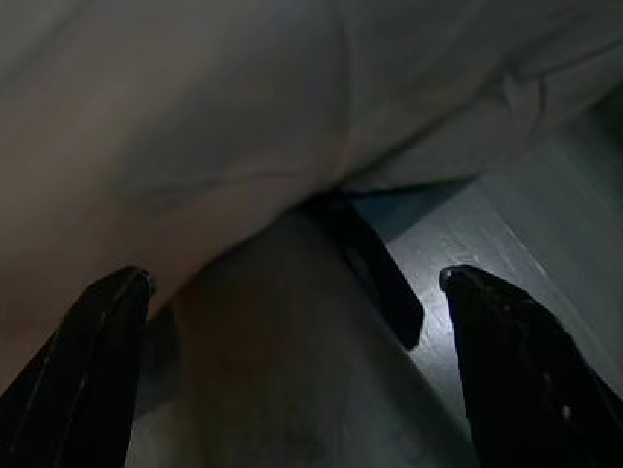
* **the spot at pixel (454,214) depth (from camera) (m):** 0.57
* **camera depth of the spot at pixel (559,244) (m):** 0.56
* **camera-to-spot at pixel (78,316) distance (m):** 0.09
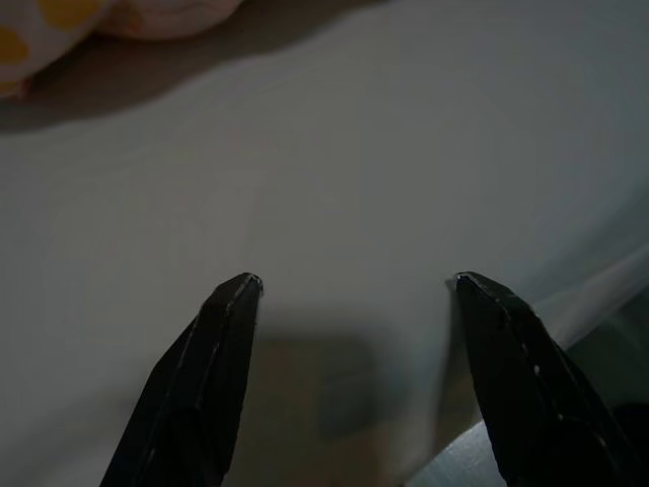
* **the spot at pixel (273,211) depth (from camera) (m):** 0.14
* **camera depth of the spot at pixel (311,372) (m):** 0.11
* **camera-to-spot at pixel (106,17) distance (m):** 0.16
